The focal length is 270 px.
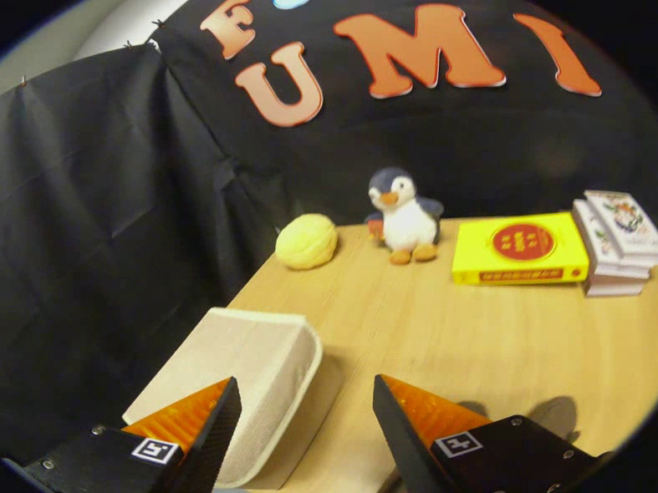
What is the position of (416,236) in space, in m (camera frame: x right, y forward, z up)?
(0.195, 0.587, 0.029)

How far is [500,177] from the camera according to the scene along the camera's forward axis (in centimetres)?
65.3

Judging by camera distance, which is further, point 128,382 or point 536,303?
point 128,382

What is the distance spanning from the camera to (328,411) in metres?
0.345

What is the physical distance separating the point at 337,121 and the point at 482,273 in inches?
26.53

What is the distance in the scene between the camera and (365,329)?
482 mm

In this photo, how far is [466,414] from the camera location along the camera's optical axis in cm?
8.8

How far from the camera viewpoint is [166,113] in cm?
89.0

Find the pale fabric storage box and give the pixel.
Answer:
[245,377]

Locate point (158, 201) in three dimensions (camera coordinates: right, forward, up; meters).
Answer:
(-0.634, 0.881, 0.210)

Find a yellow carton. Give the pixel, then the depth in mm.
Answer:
[519,249], 427 mm

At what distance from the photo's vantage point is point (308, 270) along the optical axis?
734mm

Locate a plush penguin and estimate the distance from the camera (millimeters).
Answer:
(402, 216), 612 millimeters

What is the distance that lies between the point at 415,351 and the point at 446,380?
0.082 m

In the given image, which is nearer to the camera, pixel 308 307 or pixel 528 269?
pixel 528 269

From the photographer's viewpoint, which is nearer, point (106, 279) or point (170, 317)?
point (106, 279)

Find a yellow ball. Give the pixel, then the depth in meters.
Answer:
(306,242), 0.712 meters

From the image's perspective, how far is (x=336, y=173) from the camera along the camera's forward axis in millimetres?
959

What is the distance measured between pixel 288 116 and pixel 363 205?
1.524 feet

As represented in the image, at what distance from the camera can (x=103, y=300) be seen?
0.669 metres

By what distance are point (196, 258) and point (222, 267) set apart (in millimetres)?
151
